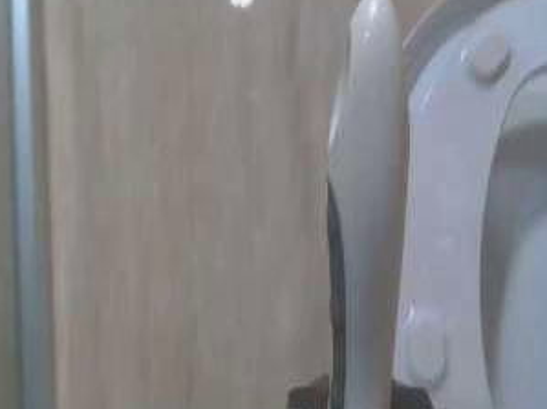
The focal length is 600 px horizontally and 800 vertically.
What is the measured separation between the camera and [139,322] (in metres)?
0.900

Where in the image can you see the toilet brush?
(368,232)

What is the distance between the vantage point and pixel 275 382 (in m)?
0.875

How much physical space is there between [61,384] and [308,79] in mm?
488

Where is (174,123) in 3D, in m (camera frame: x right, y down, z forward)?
(-0.148, -0.093, 0.939)

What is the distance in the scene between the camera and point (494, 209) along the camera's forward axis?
1.940 feet

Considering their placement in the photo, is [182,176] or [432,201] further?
[182,176]

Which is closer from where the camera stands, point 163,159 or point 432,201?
point 432,201

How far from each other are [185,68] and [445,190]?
1.744ft

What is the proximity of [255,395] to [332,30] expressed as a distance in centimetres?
43.2

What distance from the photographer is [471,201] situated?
52.1 centimetres

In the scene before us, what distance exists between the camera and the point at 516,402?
21.94 inches

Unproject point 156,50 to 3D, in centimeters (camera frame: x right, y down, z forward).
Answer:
(-17.7, -17.9, 95.2)

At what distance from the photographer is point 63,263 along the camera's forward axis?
0.880 meters

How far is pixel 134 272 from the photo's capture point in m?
0.910

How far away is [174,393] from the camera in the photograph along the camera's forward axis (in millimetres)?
890

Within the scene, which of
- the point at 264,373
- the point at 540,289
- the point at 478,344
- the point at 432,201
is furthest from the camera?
the point at 264,373

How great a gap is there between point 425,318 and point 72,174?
612 millimetres
